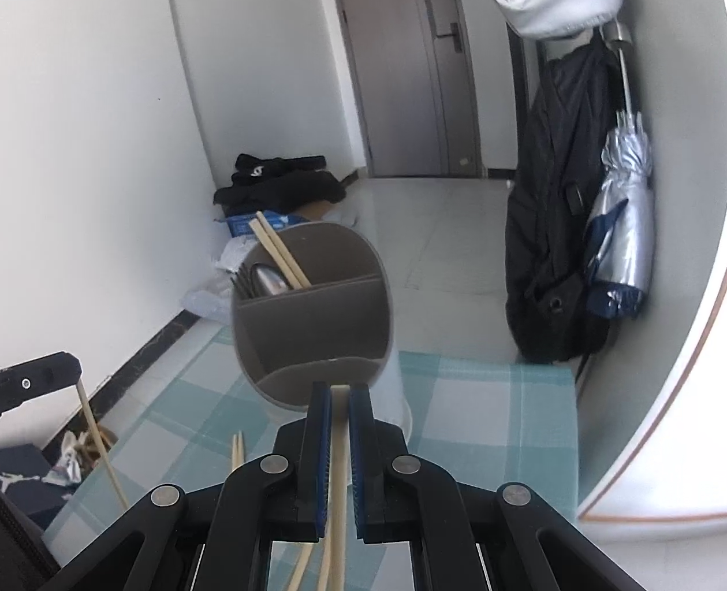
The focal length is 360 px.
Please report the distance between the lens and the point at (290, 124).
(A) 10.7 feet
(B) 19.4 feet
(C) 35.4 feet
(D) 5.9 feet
D
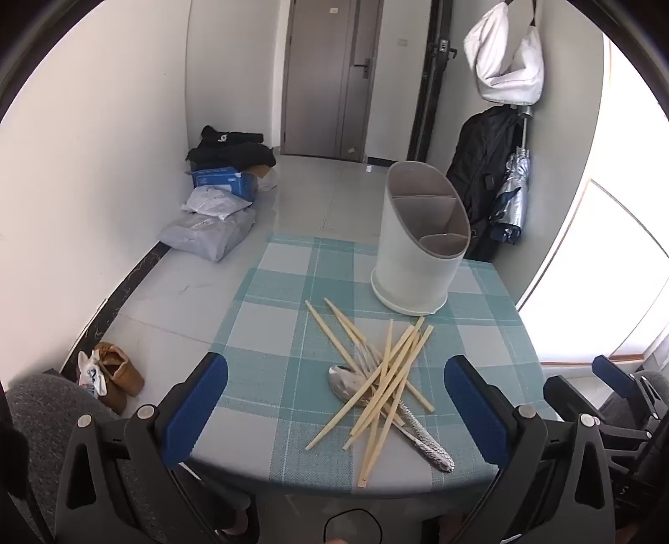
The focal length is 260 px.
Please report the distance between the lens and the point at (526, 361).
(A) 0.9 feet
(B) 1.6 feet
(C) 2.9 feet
A
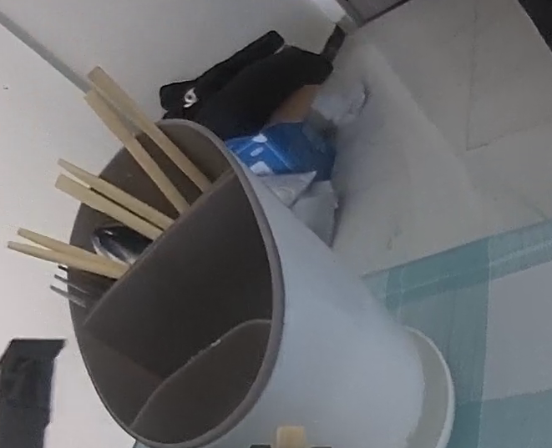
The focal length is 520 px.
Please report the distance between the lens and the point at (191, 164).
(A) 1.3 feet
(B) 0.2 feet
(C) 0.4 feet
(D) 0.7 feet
D
